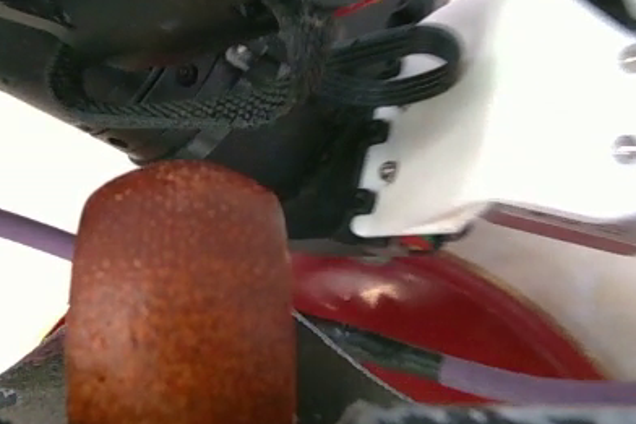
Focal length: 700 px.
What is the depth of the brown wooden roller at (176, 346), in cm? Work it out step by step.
True span ≈ 2.2 cm
Edge pixels: (67, 346), (294, 346)
Apparent span = 294 - 67 = 227 px
Distance from the camera = focal length · true span / apparent span = 700 · 2.2 / 227 = 6.8 cm
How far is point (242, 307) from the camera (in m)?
0.065
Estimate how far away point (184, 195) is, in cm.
7.0
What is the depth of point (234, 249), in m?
0.067
